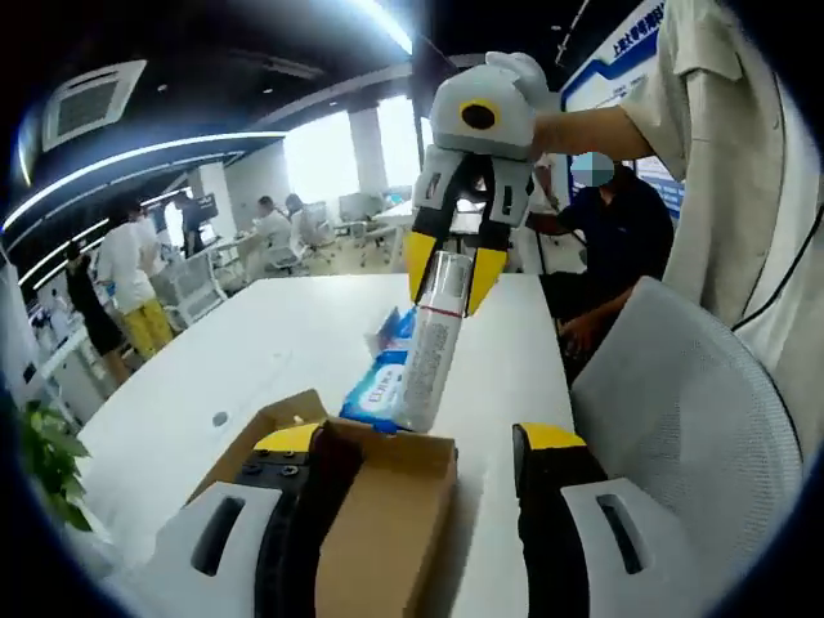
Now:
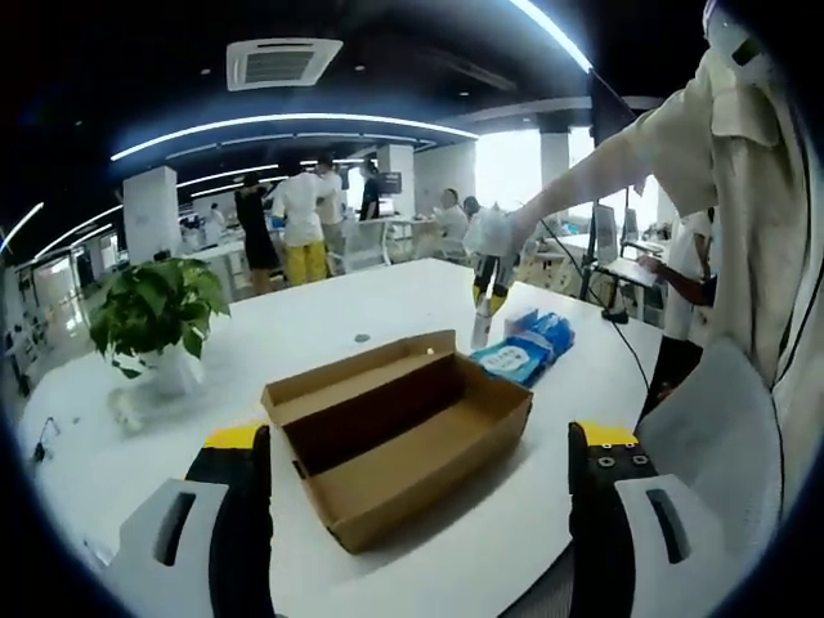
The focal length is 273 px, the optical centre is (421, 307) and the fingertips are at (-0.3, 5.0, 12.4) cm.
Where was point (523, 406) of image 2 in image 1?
[452, 454]
